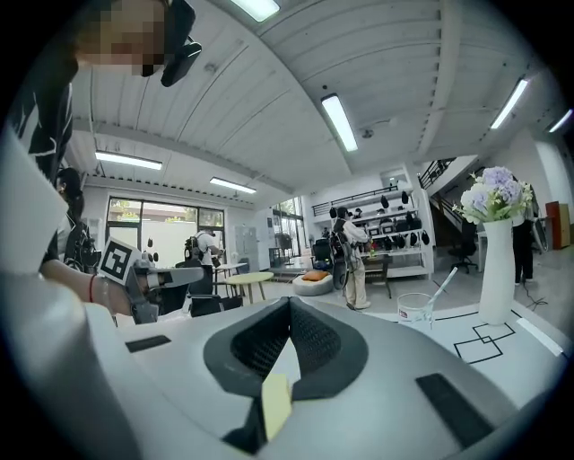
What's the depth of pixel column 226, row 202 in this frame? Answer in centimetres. 433.5
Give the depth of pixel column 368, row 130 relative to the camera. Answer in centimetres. 157.2
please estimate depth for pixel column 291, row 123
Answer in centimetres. 179.7
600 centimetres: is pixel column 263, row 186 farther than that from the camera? Nope.
